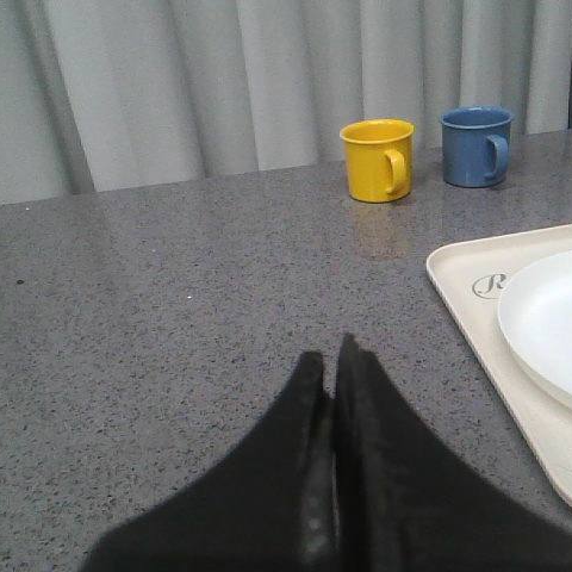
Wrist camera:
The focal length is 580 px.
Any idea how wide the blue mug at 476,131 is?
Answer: 7.2 cm
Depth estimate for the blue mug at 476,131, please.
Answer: 58.5 cm
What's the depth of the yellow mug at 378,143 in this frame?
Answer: 57.1 cm
